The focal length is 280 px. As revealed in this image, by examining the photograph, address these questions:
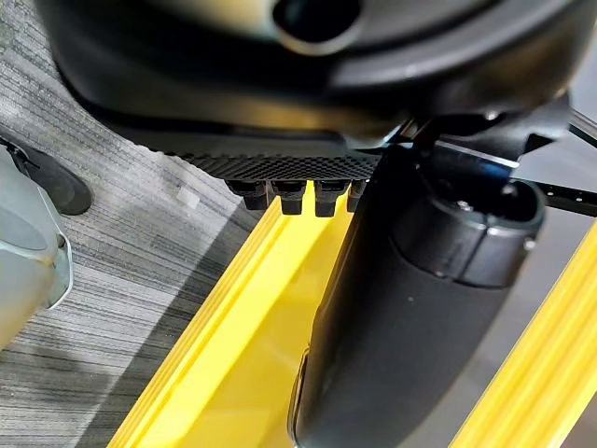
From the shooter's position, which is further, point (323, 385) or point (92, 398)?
point (92, 398)

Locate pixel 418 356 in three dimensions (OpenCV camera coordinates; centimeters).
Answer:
(2.5, 2.8, 6.7)

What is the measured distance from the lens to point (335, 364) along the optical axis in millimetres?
77

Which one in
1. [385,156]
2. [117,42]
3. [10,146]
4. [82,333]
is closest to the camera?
[117,42]

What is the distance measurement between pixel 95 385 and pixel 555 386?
0.73 m

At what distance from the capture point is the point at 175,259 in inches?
23.11

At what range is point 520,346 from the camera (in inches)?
9.15

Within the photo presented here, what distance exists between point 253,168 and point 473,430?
26.9cm

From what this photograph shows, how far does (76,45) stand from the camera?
0.135ft

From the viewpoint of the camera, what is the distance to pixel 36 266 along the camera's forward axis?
0.628 ft

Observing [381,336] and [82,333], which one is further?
[82,333]

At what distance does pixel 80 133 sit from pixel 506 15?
581mm

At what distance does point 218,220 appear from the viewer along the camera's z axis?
615 mm

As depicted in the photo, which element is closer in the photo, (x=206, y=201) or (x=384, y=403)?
(x=384, y=403)

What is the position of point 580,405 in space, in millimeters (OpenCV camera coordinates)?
(186, 118, 194)

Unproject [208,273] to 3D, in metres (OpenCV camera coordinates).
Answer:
(-0.233, 0.083, 0.636)

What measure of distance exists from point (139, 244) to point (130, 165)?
0.14 meters

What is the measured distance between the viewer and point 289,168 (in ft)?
0.28

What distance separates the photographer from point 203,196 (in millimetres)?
582

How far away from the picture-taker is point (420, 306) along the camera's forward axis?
6.0cm

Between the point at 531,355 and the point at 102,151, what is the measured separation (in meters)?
0.62

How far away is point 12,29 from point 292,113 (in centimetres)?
58.4

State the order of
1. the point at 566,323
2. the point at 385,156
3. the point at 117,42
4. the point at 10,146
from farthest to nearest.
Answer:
the point at 10,146
the point at 566,323
the point at 385,156
the point at 117,42
